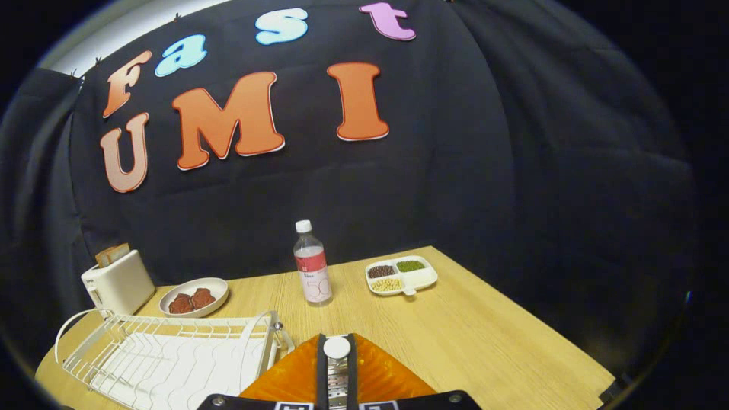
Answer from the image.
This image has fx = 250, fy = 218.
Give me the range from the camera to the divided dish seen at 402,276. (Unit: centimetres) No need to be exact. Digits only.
50
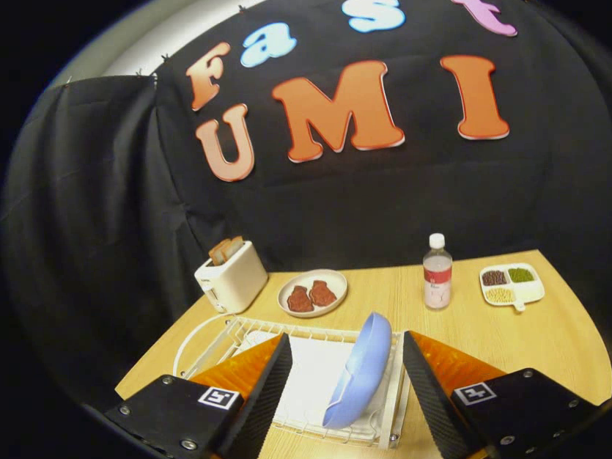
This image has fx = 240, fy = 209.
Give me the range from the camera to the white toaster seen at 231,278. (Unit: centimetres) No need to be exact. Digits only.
60
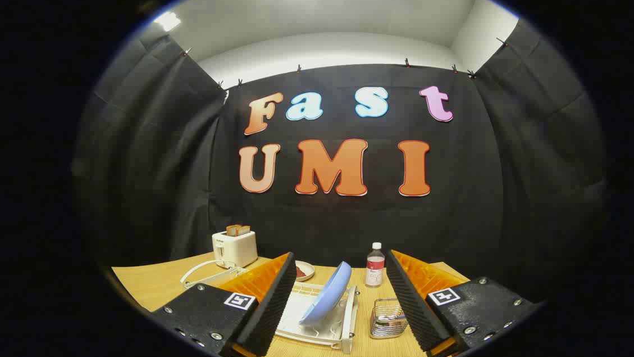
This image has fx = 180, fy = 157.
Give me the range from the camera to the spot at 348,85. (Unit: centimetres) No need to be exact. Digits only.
92
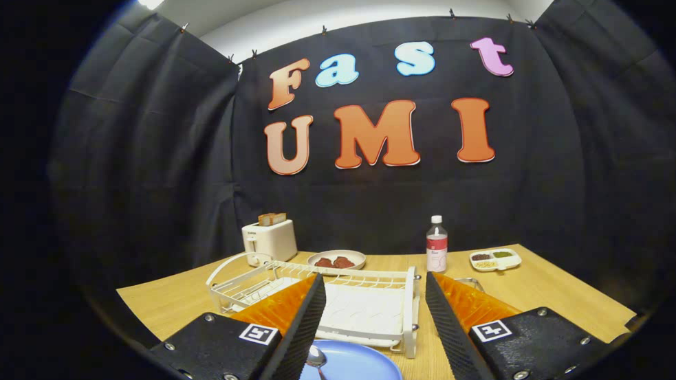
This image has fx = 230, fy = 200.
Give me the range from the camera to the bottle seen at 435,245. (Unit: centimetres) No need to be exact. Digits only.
52
